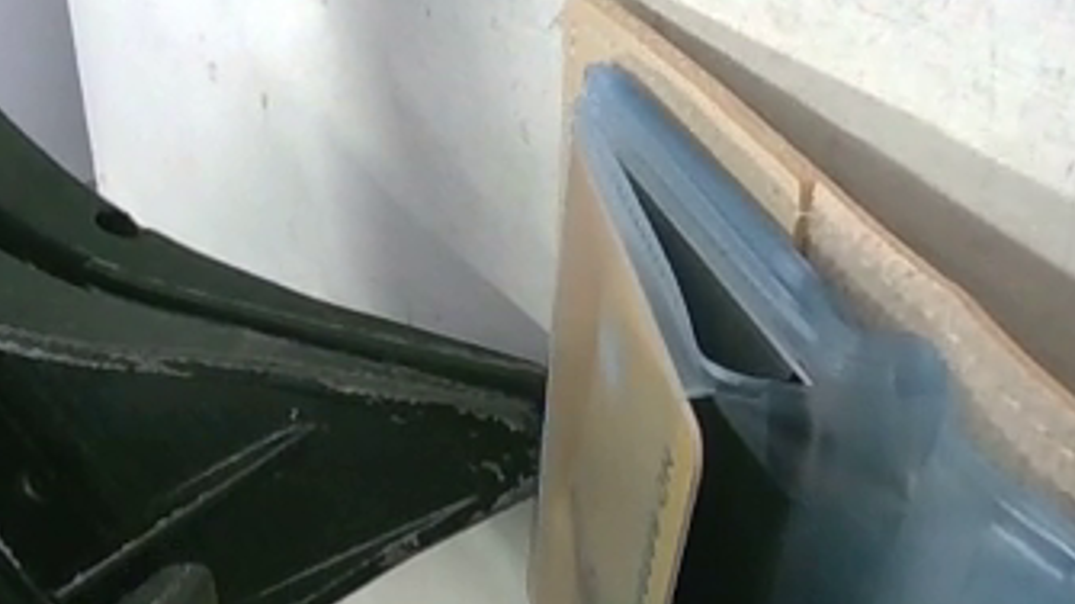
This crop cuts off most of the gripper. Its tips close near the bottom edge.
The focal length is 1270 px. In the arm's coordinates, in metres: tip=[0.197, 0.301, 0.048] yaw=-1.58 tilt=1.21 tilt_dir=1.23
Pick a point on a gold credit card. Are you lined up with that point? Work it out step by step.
Gold credit card: at (620, 464)
Where the gripper would land if lowered straight down: (560, 556)
Gap right in the picture ≈ 0.017 m
Gap up in the picture ≈ 0.024 m
Picture right, in the arm's axes = (cos(yaw), sin(yaw)) = (cos(-1.58), sin(-1.58)) = (-0.009, -1.000)
Picture up, in the arm's axes = (-sin(yaw), cos(yaw)) = (1.000, -0.009)
Move = gap right × picture right + gap up × picture up = 0.017 × (-0.009, -1.000) + 0.024 × (1.000, -0.009) = (0.024, -0.017) m
New position = tip + move = (0.197, 0.301) + (0.024, -0.017) = (0.221, 0.284) m
Length of the move = √(0.024² + (-0.017)²) = 0.029 m
Lined up (within 0.02 m)? 0.029 ≥ 0.02, so no
